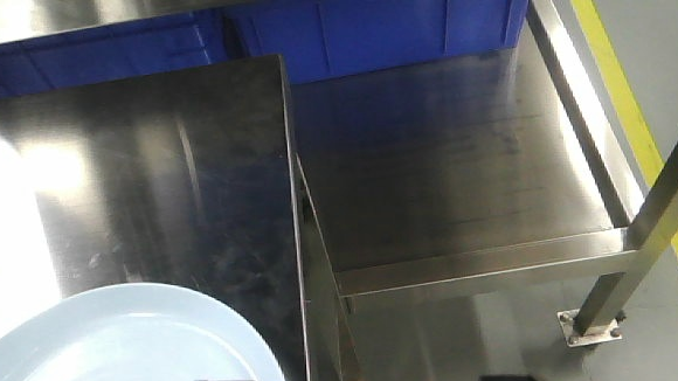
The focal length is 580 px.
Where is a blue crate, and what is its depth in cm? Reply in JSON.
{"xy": [325, 37], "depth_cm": 90.9}
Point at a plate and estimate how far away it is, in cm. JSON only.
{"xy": [89, 380], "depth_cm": 29.8}
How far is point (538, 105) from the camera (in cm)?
91.3
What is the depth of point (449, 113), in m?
0.93
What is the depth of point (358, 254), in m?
0.81
